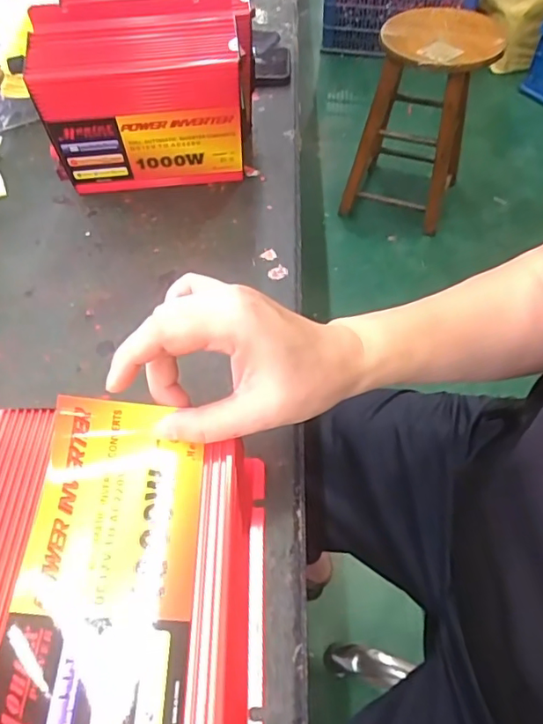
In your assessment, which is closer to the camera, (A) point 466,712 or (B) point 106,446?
(B) point 106,446

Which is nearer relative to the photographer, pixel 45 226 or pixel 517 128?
pixel 45 226

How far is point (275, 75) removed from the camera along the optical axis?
2.050 feet

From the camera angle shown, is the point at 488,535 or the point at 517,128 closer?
the point at 488,535

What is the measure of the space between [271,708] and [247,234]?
0.35 metres

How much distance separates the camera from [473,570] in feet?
1.24

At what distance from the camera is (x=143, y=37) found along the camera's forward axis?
15.79 inches

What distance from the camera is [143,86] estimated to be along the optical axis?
404mm

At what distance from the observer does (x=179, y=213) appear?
1.634 feet

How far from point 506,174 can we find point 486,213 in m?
0.17

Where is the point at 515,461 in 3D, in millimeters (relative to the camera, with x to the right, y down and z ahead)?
(134, 54, 310)

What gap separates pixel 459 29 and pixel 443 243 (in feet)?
1.67

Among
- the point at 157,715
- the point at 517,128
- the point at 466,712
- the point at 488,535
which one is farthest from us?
the point at 517,128

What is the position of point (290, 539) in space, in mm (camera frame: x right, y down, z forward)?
(11, 107, 337)

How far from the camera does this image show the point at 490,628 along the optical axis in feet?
1.16

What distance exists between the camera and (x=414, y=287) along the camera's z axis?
4.585 ft

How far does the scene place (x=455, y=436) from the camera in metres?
0.52

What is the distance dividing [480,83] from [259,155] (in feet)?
4.84

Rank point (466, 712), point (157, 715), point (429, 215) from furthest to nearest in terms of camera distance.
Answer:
point (429, 215) → point (466, 712) → point (157, 715)

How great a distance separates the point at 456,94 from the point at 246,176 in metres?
0.93

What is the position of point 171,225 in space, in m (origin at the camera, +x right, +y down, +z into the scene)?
(-0.094, -0.128, 0.490)

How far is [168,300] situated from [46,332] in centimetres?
16.3

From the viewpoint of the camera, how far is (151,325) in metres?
0.27
